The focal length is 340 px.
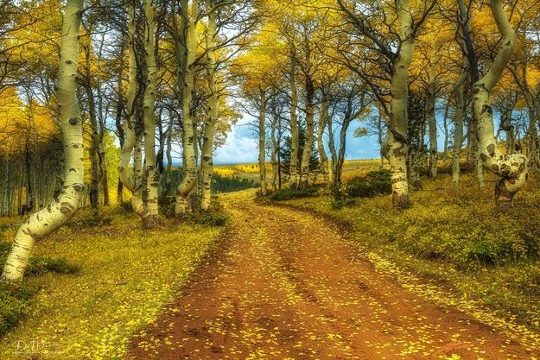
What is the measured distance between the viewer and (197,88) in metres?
25.2

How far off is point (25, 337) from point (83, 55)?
67.8 feet

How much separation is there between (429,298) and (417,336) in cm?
181

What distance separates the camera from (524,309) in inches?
225

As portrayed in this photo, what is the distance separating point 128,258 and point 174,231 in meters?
3.87

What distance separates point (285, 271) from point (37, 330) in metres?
5.34

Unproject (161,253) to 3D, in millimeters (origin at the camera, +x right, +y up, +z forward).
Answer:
(-3160, -2132, 9883)

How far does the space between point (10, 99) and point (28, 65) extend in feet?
27.3

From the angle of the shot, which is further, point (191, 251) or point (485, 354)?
point (191, 251)

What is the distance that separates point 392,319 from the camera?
582 cm

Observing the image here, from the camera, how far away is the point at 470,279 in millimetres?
7156

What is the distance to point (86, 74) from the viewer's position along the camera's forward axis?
1891 centimetres

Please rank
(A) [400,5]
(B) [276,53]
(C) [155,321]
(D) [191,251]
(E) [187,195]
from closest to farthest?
(C) [155,321] → (D) [191,251] → (A) [400,5] → (E) [187,195] → (B) [276,53]

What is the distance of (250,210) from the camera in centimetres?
2297

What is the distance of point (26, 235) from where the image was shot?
21.0 feet

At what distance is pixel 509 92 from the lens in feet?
93.5

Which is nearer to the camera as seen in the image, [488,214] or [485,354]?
[485,354]

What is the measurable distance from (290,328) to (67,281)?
5.00 metres

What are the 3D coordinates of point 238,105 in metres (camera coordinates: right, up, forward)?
(-2.67, 6.37, 29.17)

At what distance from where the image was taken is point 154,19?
13336mm

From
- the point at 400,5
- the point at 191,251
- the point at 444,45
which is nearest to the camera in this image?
the point at 191,251

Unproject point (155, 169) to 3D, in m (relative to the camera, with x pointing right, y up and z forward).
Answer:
(-4.60, 0.42, 13.73)

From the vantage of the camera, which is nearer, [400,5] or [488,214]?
[488,214]
